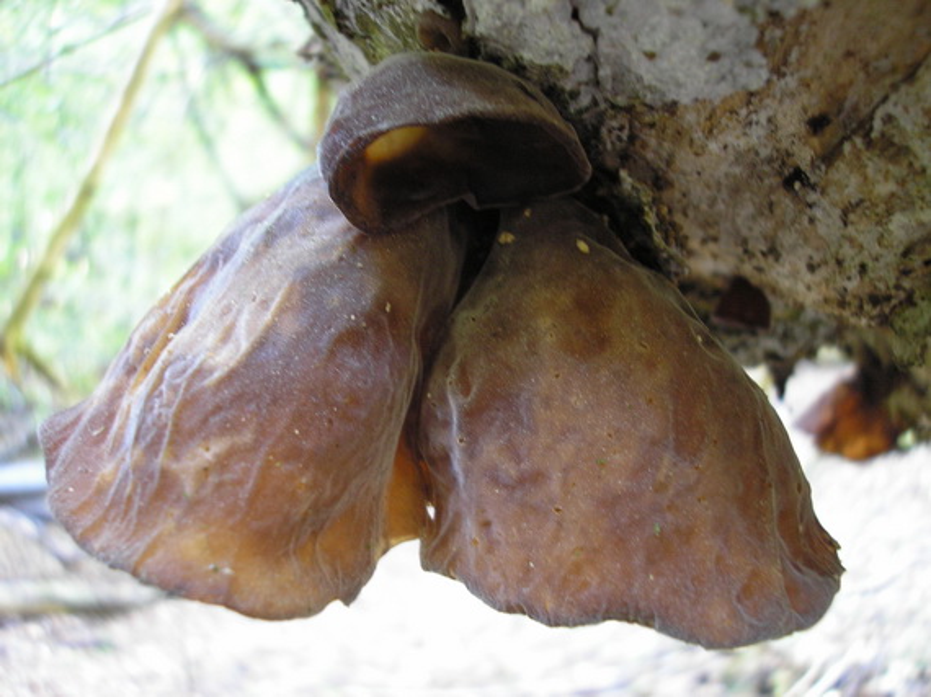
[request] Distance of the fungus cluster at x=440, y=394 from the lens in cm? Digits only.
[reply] 13.7
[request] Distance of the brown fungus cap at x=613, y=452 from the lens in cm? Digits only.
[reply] 12.8
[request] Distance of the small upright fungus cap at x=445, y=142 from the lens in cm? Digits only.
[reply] 13.2
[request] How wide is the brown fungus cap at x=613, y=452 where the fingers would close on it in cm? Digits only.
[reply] 5.2
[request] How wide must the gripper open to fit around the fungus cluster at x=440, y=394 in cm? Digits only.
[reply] 7.7
